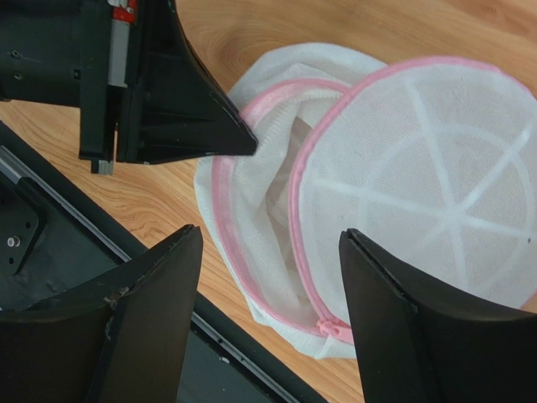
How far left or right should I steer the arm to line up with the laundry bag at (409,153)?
2.8 inches to the right

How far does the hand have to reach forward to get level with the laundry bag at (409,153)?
about 2.2 inches

